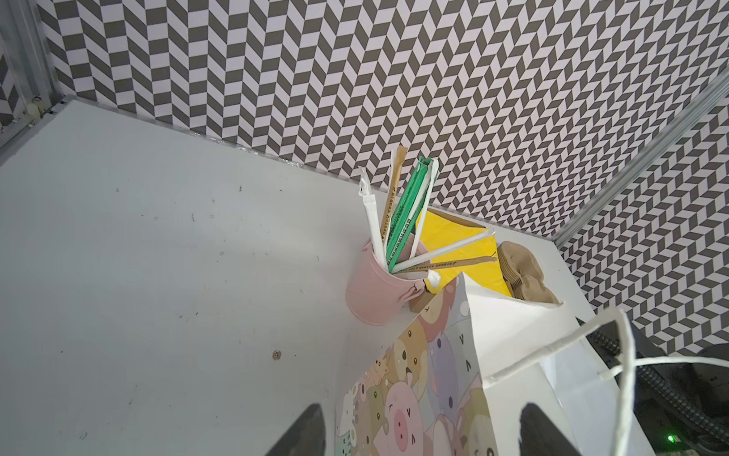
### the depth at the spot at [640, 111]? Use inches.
24.6in

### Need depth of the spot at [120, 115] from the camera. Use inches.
22.4in

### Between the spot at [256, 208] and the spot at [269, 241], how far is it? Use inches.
2.7in

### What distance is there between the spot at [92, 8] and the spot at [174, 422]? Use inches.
20.9in

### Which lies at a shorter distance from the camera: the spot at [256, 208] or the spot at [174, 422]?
the spot at [174, 422]

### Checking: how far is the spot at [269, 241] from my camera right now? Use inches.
19.8in

